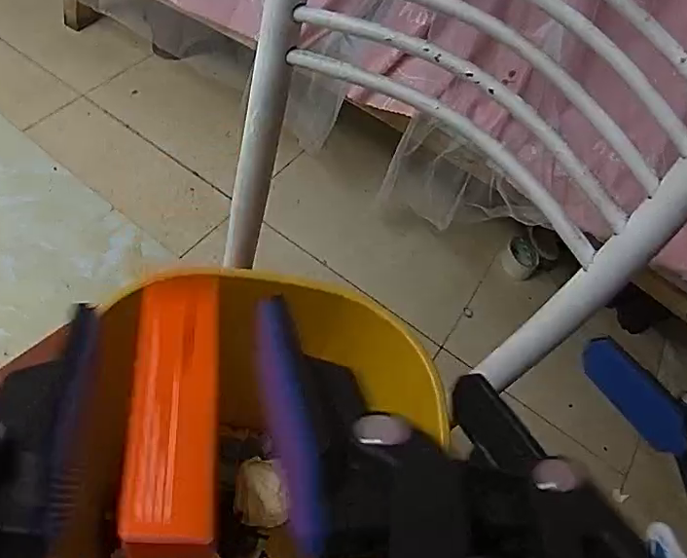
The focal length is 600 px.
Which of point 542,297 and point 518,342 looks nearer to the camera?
point 518,342

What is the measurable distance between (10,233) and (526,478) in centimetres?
117.1

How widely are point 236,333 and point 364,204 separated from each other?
947 millimetres

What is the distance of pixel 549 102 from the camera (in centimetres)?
102.1

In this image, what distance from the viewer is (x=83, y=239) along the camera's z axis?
107.8cm

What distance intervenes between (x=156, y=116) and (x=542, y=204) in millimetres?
1132

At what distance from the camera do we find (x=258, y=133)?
0.496 m

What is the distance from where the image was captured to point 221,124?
1358 mm

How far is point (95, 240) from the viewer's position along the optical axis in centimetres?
108.6

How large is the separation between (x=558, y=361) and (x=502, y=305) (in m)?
0.176

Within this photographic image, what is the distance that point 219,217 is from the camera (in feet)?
3.939

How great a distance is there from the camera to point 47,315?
3.183ft

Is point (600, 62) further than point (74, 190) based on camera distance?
No

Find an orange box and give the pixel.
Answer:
(170,426)

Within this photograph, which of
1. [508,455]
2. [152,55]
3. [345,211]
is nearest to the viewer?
[508,455]

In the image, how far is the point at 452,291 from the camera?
1243mm

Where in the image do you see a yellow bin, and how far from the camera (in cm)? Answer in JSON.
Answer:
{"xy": [378, 367], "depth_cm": 38.0}

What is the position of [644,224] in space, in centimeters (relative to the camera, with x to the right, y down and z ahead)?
(19.8, -2.5, 35.3)

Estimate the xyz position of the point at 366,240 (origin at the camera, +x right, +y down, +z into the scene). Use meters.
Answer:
(0.048, -0.080, 1.256)
